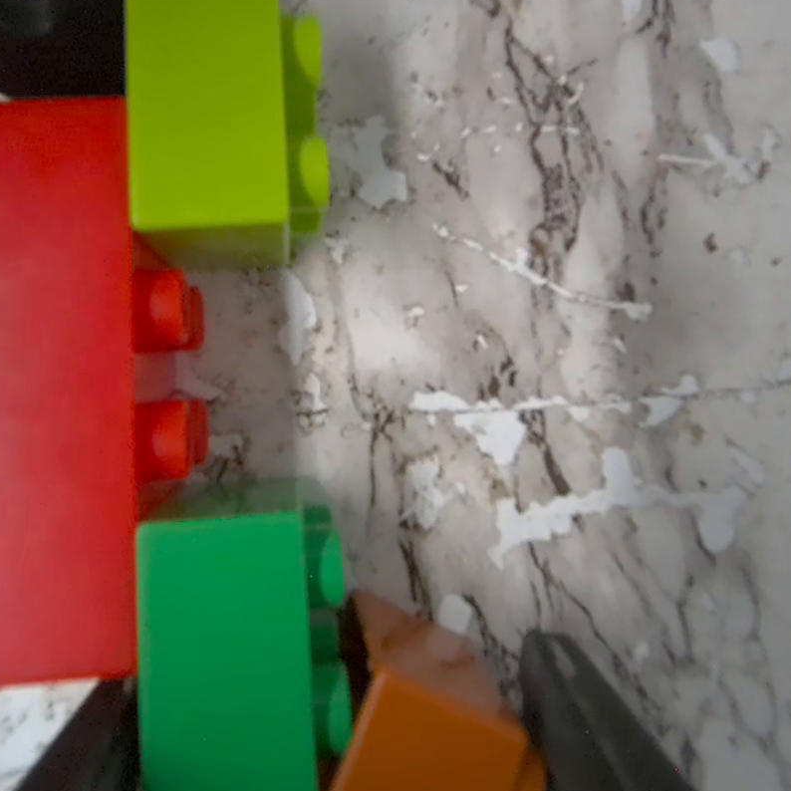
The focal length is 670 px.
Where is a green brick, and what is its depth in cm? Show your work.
Pixel: (237, 555)
Opposite edges: (138, 663), (338, 652)
Size in pixels = sqrt((338 - 138)^2 + (663 - 652)^2) = 200 px
Actual size ≈ 2.5 cm
Distance from the camera = focal length * actual size / size in pixels = 670 * 2.5 / 200 = 8.4 cm
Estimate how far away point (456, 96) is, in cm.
11.8
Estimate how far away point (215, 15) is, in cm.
8.4
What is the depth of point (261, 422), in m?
0.109
